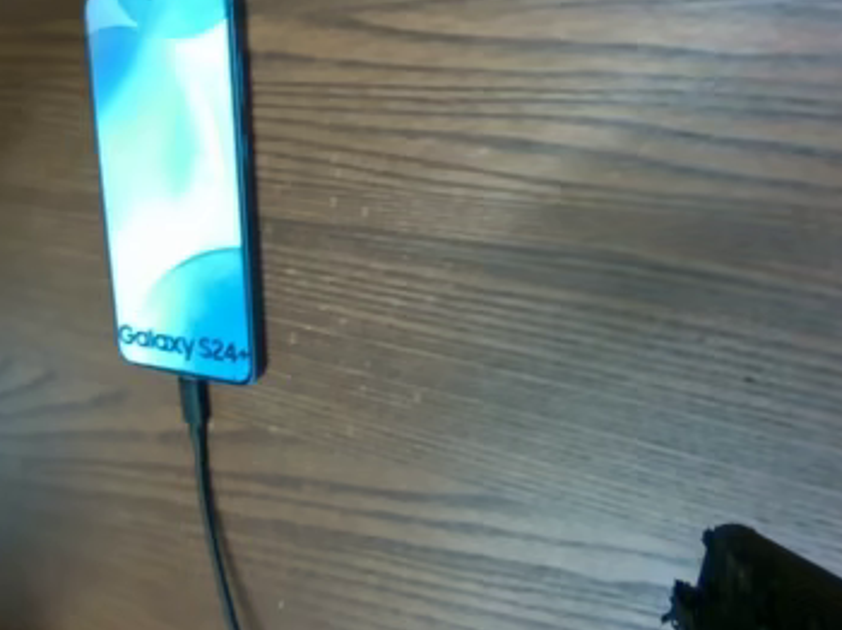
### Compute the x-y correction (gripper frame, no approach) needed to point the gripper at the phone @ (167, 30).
To center the phone @ (167, 30) on the tool axis, the gripper moves 6.0 cm to the left and 3.3 cm up.

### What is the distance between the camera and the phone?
The phone appears at a camera distance of 29.4 cm.

